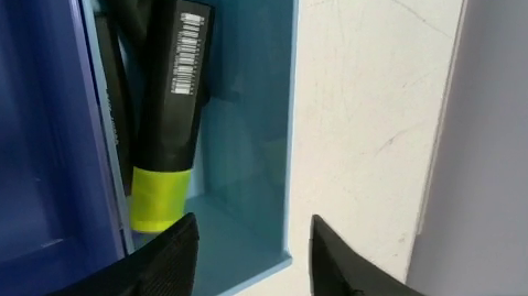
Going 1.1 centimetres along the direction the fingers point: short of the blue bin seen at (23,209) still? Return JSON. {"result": true}
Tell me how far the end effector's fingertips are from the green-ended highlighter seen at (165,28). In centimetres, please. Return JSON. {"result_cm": 8.7}
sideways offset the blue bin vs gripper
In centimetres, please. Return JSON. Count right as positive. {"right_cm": -10.3}
